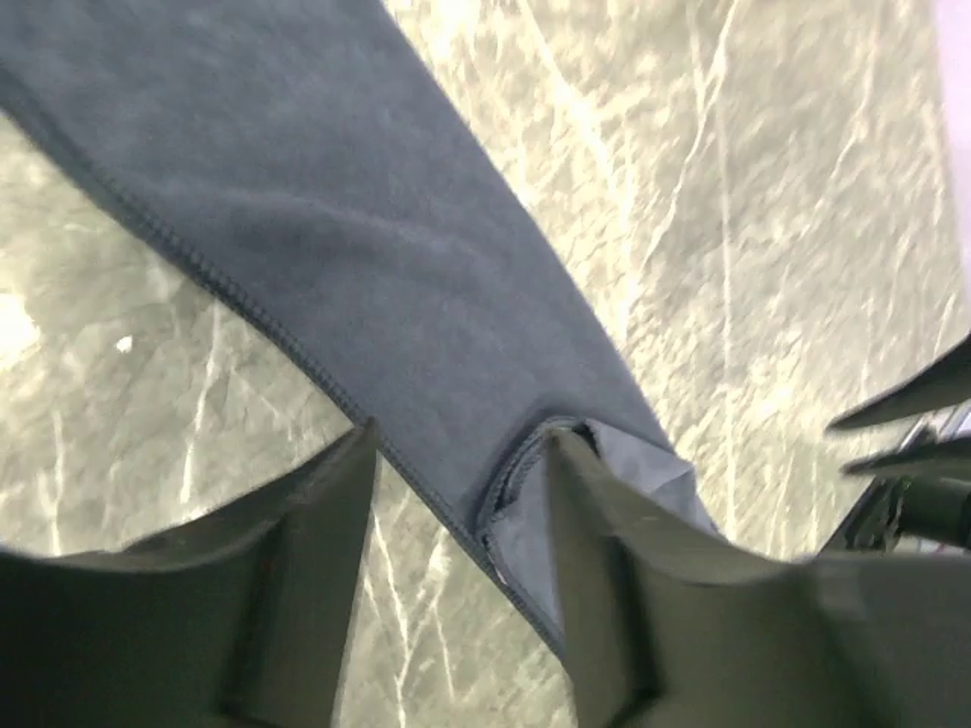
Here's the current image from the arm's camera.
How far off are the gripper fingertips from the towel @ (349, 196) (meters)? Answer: around 0.163 meters
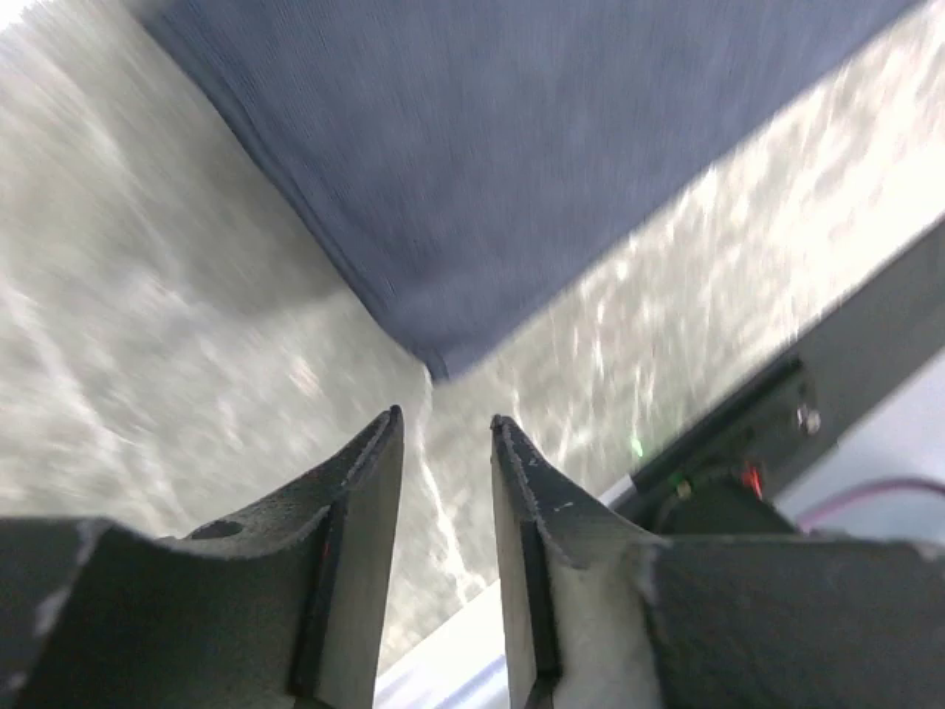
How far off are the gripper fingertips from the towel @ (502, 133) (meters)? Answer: around 0.098 meters
